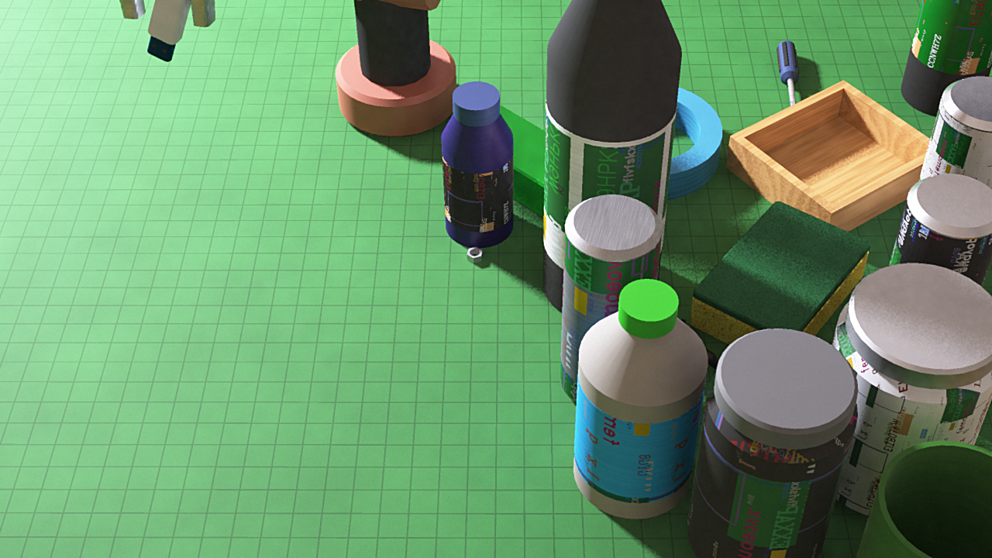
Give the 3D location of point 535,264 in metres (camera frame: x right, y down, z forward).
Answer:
(0.026, -0.010, 0.919)

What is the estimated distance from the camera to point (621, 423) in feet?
2.352

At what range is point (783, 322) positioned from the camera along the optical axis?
83.6 cm

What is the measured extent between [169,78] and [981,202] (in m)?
0.619

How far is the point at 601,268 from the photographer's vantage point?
29.14 inches

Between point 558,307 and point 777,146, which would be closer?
point 558,307

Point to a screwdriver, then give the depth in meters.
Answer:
(788,67), 1.049 meters

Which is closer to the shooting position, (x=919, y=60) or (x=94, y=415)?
(x=94, y=415)

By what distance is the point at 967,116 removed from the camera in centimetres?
81.3

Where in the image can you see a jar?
(772, 447)

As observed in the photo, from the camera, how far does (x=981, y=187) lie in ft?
2.515

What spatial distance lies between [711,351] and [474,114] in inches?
8.29

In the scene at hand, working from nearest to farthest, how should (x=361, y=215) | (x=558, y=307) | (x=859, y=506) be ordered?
(x=859, y=506) → (x=558, y=307) → (x=361, y=215)

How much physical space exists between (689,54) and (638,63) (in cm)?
35.5

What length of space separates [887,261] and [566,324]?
25.6 centimetres

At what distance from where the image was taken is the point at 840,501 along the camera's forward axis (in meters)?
0.772

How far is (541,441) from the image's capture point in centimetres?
81.3

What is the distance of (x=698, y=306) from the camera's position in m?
0.860

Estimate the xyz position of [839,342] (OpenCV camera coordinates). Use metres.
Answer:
(0.181, 0.034, 0.721)
